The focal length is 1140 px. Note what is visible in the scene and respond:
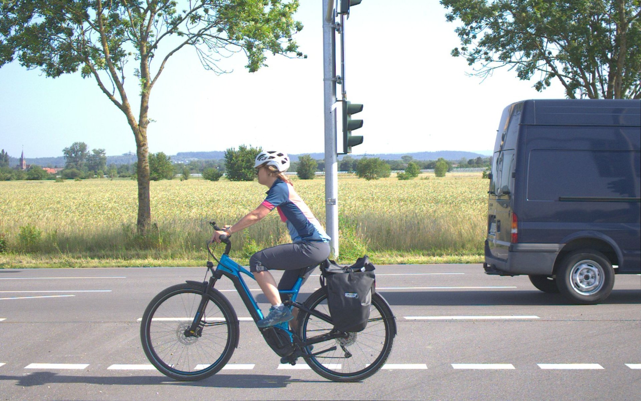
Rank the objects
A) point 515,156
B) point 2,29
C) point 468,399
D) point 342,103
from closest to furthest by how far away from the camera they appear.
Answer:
point 468,399
point 515,156
point 342,103
point 2,29

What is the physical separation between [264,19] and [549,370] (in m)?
23.2

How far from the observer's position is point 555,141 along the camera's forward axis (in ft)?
46.8

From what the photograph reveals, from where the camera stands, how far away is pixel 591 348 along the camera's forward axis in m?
10.4

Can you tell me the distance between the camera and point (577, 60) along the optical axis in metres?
32.7

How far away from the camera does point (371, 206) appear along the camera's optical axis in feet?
137

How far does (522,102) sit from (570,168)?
1.01 metres

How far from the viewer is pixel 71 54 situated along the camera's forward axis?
118 feet

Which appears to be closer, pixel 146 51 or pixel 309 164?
pixel 309 164

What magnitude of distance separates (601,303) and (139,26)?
23.7 m

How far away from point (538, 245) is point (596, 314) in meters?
1.38

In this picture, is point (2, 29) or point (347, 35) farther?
point (2, 29)

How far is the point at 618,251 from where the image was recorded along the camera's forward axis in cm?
1415

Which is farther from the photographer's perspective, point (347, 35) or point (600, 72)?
point (600, 72)

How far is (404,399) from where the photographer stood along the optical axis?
796 cm

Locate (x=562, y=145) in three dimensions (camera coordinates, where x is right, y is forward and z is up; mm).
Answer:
(3039, 14226, 632)

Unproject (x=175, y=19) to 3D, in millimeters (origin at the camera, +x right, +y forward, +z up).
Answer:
(-4376, 35077, 5378)

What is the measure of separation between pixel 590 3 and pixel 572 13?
418 cm

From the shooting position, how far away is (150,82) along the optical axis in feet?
109

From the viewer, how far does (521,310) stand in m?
13.8

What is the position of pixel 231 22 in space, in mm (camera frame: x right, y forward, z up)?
(-2591, 34045, 5149)

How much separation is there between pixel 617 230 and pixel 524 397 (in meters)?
6.65

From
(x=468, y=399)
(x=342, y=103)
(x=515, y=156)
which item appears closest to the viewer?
(x=468, y=399)
